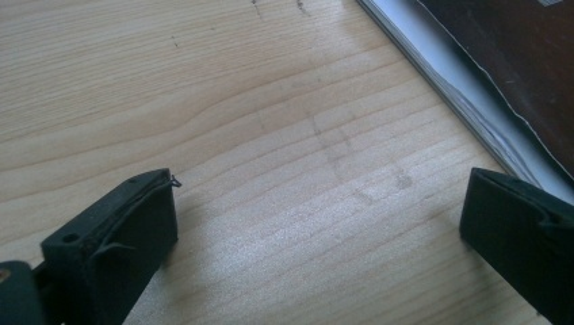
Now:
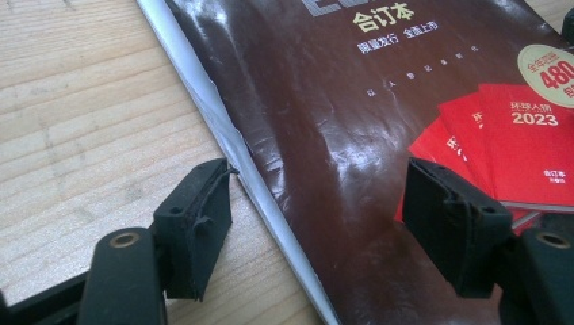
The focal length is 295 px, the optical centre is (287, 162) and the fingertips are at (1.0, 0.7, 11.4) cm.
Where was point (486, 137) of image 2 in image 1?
out of view
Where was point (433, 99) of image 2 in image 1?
out of view
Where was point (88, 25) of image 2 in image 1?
[324, 27]
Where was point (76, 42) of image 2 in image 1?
[318, 42]
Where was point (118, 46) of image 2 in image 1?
[353, 44]
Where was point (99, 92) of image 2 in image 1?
[348, 85]
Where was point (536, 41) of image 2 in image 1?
out of view
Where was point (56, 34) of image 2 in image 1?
[300, 36]
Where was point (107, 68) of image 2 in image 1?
[349, 64]
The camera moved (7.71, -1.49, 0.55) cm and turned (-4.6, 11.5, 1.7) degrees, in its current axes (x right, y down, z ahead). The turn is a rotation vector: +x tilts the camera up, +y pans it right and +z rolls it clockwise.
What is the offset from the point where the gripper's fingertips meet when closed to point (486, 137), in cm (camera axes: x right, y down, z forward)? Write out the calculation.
Same point in image 1: out of view, so can't triangulate
Estimated depth ≈ 13.9 cm
Right of the camera = (x - centre x) × depth / focal length = (486 - 287) × 13.9 / 295 = 9.4 cm
Down from the camera = (y - centre y) × depth / focal length = (137 - 162) × 13.9 / 295 = -1.2 cm
From the fingertips = (right, down, depth) - fingertips = (9.4, -1.2, 13.9) - (1.0, 0.7, 11.4) = (8.4, -1.9, 2.5) cm
Between the fingers? no
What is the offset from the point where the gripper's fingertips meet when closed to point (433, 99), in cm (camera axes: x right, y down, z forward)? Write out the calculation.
Same point in image 1: out of view, so can't triangulate
Estimated depth ≈ 14.3 cm
Right of the camera = (x - centre x) × depth / focal length = (433 - 287) × 14.3 / 295 = 7.1 cm
Down from the camera = (y - centre y) × depth / focal length = (99 - 162) × 14.3 / 295 = -3.1 cm
From the fingertips = (right, down, depth) - fingertips = (7.1, -3.1, 14.3) - (1.0, 0.7, 11.4) = (6.1, -3.8, 2.9) cm
Between the fingers? no
